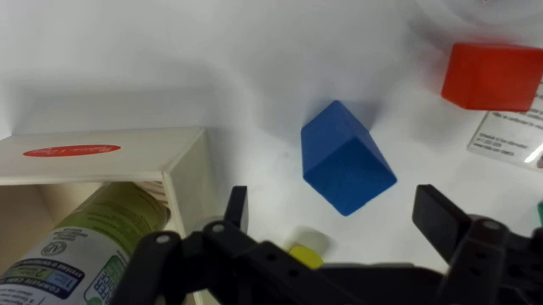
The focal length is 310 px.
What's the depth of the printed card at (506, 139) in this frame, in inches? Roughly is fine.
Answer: 7
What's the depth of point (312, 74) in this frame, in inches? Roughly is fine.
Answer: 7
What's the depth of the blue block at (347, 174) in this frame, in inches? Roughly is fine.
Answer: 5
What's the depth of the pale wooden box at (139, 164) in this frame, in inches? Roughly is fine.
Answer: 6
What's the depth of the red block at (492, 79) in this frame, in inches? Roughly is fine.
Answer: 6
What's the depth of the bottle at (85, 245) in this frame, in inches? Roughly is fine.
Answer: 6
